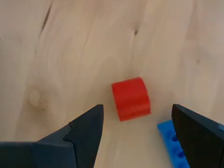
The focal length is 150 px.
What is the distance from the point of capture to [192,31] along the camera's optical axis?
0.548 feet

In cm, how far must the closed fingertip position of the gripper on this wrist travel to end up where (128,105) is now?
3.2

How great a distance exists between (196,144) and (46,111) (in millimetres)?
140

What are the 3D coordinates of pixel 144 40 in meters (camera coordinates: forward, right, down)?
(0.163, 0.036, -0.047)

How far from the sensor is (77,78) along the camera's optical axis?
0.160m

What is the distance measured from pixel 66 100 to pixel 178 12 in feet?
0.513

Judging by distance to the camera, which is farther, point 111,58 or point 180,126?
point 111,58

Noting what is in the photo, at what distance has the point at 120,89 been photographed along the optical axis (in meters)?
0.144

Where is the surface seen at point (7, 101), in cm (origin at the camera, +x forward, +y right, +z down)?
(15.6, -10.4, 1.8)

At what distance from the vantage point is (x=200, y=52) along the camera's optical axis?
168 millimetres

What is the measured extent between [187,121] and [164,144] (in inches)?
4.09

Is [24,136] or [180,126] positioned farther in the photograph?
[24,136]

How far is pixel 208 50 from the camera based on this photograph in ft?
0.554

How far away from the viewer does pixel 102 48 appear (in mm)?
160

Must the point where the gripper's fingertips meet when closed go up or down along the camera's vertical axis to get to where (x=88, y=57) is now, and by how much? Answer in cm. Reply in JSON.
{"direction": "up", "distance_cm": 4.8}

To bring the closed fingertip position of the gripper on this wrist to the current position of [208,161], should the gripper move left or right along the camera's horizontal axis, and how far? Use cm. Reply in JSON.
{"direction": "right", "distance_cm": 2.3}

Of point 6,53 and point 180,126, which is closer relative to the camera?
point 180,126

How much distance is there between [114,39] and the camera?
16.1cm

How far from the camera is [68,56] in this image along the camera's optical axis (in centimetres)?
15.9

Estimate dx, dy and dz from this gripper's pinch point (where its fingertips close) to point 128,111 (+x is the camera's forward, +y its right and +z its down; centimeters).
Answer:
(3.4, -0.1, 0.6)

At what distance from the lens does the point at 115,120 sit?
0.535 ft

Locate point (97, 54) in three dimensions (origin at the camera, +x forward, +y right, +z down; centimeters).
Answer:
(16.0, -1.5, -3.1)

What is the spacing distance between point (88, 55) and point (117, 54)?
3.1cm

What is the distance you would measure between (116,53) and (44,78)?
0.256 feet

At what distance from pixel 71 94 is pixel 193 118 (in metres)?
0.119
